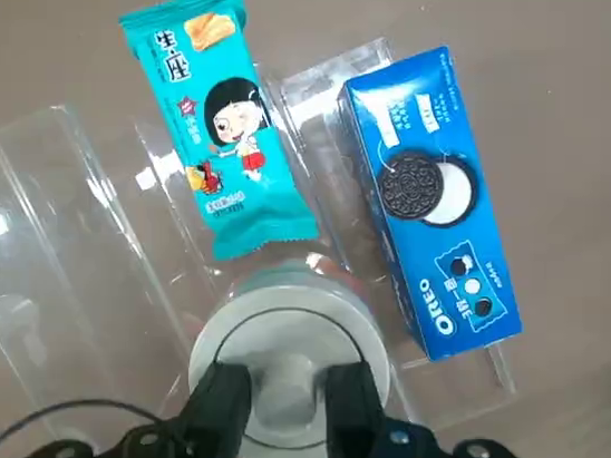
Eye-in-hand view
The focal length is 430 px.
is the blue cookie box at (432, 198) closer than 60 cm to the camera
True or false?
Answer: True
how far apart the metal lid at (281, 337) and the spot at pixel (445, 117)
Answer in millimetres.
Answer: ~159 mm
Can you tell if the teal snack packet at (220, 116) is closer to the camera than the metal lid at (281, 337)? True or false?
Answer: False
